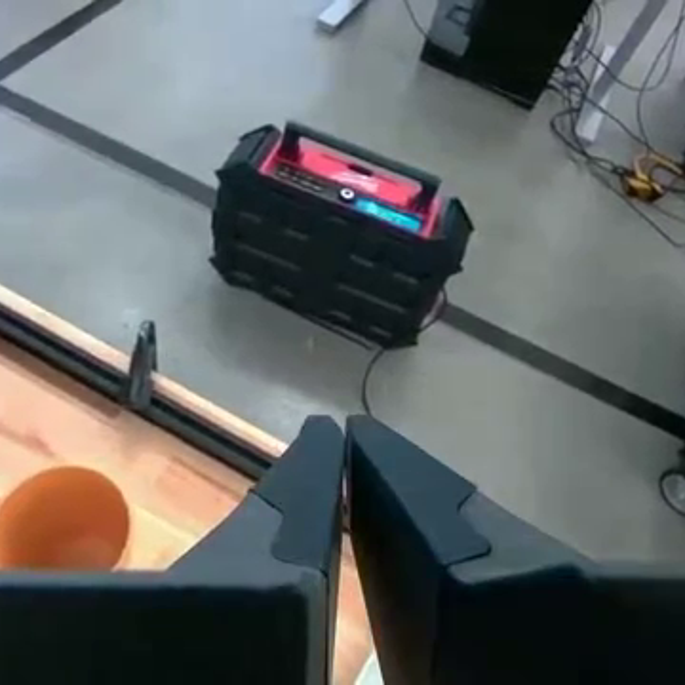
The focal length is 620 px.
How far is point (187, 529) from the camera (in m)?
0.46
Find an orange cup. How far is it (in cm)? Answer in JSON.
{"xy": [61, 520], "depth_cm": 39.0}
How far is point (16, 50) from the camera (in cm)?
196.5
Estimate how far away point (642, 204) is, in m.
2.04
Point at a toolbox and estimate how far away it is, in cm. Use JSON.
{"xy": [339, 234], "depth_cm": 130.4}
